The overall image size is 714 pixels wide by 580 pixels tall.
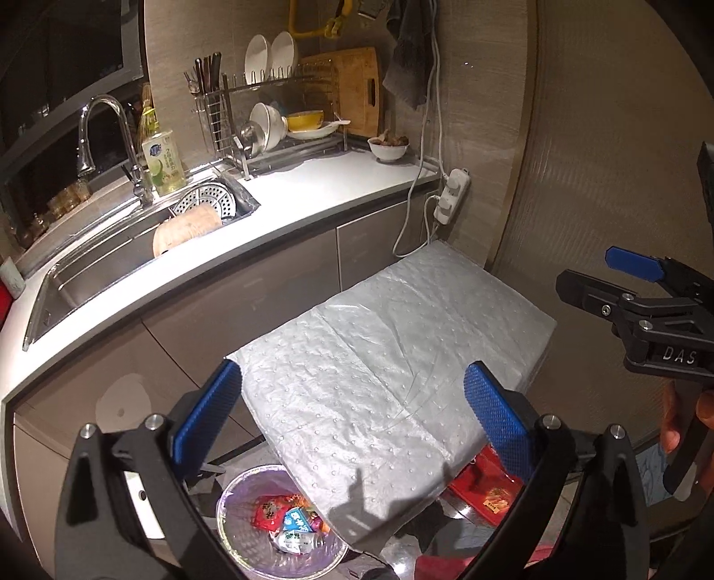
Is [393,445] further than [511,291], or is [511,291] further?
[511,291]

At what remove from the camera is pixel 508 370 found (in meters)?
0.43

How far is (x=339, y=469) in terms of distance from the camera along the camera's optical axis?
0.33 m

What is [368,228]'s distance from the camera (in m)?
0.64

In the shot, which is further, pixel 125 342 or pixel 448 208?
pixel 448 208

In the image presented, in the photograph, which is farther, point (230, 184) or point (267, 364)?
point (230, 184)

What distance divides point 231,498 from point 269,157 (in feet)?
2.82

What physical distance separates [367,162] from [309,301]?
433 mm

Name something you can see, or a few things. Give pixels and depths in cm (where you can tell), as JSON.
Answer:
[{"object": "steel sink", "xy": [112, 259]}, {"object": "power strip", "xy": [451, 196], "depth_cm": 66.6}, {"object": "white dimpled sheet", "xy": [384, 370], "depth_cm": 44.5}, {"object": "white counter", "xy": [313, 188], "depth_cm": 61.4}, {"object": "clear liner", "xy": [250, 549]}]

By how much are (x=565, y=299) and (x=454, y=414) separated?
1.071 ft

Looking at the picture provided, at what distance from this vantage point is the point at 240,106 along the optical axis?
74.2 centimetres

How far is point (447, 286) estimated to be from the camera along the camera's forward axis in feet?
1.92

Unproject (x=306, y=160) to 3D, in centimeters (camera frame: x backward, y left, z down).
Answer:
(-77.3, 14.1, -40.0)

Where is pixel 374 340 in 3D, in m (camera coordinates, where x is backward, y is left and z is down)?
(-0.491, -0.041, 0.089)

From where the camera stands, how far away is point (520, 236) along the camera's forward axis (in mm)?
543

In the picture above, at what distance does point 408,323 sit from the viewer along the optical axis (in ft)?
1.69

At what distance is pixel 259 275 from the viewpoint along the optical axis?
53.0cm

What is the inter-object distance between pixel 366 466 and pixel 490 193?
0.65 m
